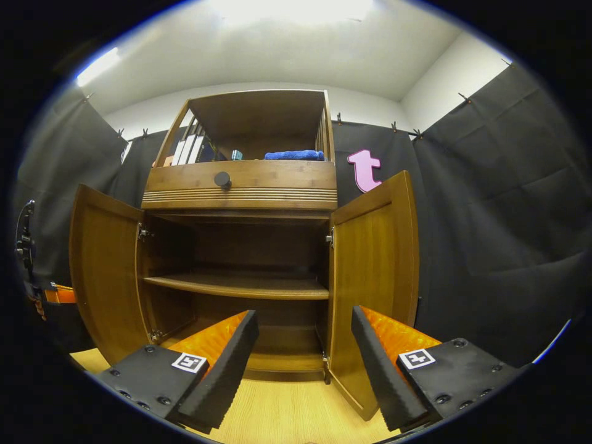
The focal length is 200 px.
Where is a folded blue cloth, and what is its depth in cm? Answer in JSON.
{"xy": [293, 155], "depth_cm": 55.4}
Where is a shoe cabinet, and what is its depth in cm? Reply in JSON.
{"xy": [241, 185], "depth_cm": 48.8}
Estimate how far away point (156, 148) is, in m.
0.817
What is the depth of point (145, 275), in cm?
44.5
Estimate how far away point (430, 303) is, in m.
0.874
